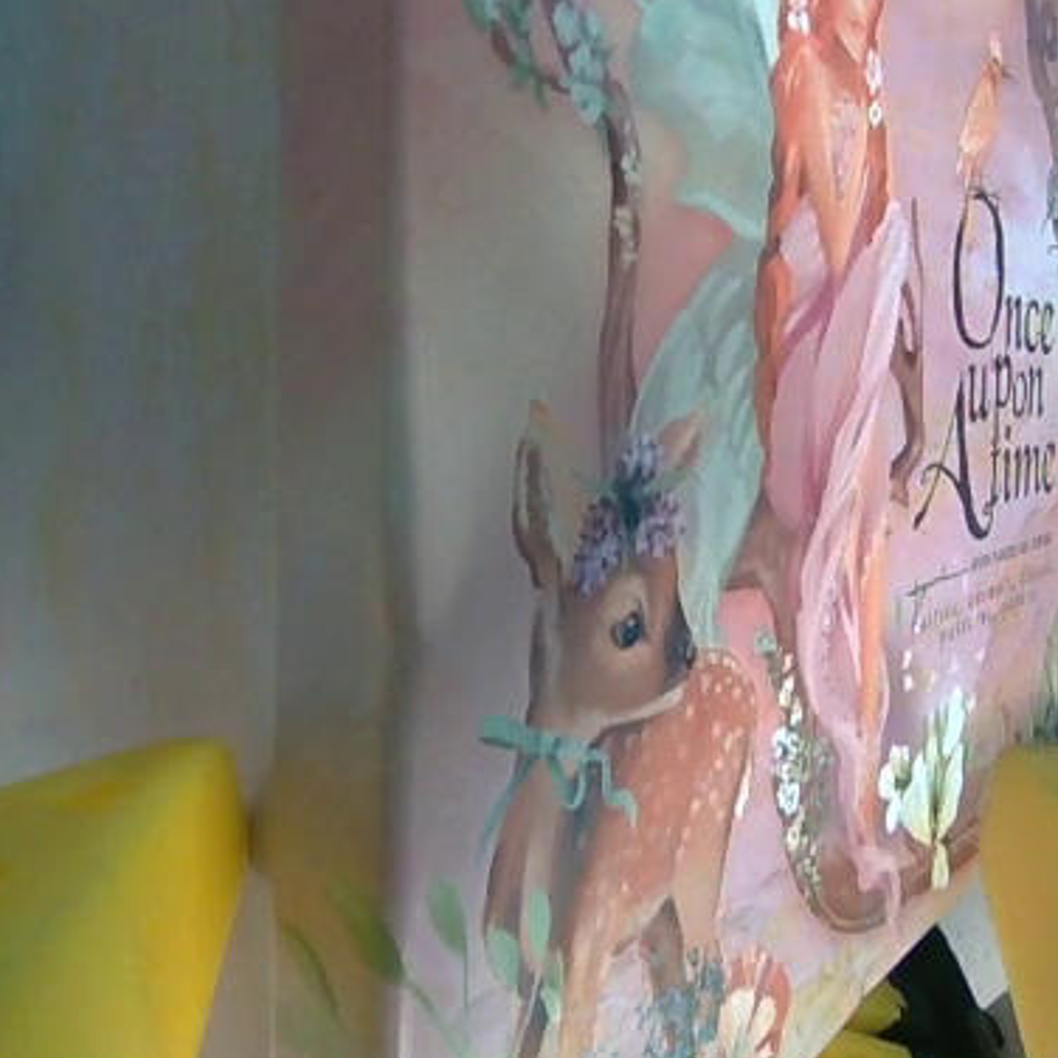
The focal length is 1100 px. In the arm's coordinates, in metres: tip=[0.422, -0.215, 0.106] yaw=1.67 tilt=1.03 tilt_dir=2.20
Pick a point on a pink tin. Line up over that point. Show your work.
Pink tin: at (541, 288)
Going straight down, the gripper lands at: (565, 787)
Error right in the picture ≈ -0.003 m
Error up in the picture ≈ 0.043 m
Picture right, in the arm's axes = (cos(yaw), sin(yaw)) = (cos(1.67), sin(1.67)) = (-0.099, 0.995)
Picture up, in the arm's axes = (-sin(yaw), cos(yaw)) = (-0.995, -0.099)
Move = error right × picture right + error up × picture up = -0.003 × (-0.099, 0.995) + 0.043 × (-0.995, -0.099) = (-0.042, -0.007) m
Goal = tip + move = (0.422, -0.215) + (-0.042, -0.007) = (0.380, -0.222) m
Distance to move = √((-0.042)² + (-0.007)²) = 0.043 m
Lined up before the move (within 0.02 m)? 0.043 ≥ 0.02, so no
